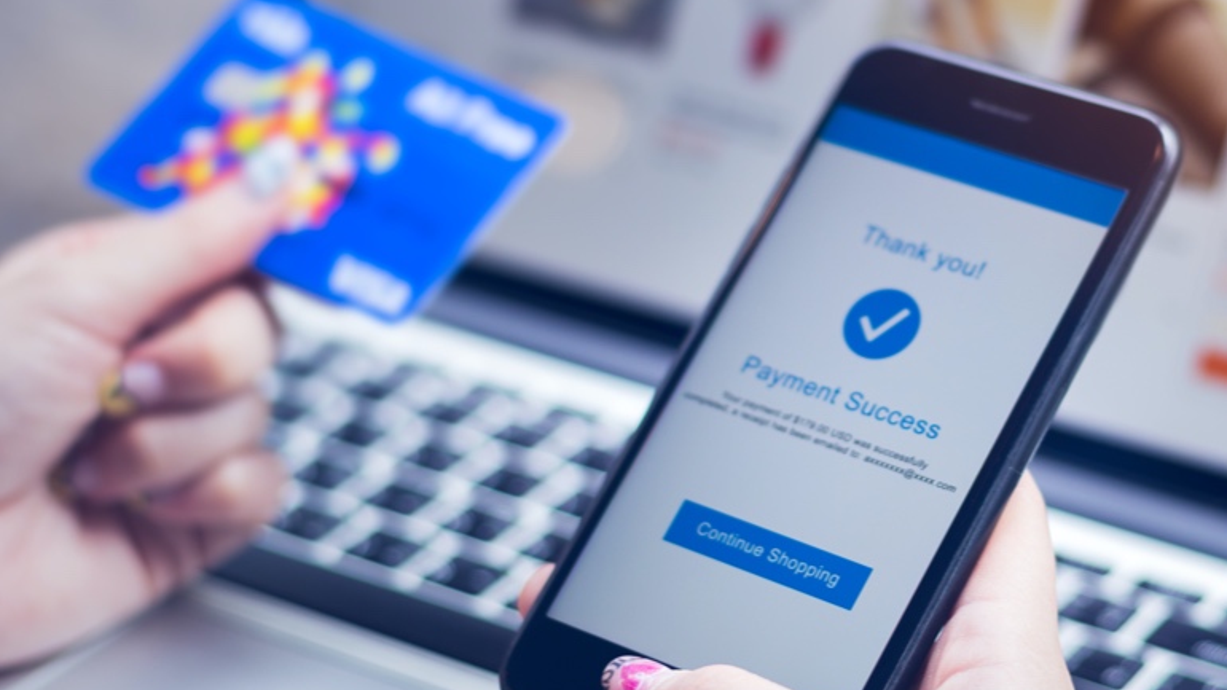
object length the blue credit card at pixel (333,150):
79 mm
the phone screen at pixel (838,408) width (real):
54 mm
the phone screen at pixel (838,408) camera range:
457 mm
the blue credit card at pixel (333,150) camera depth:
541 mm
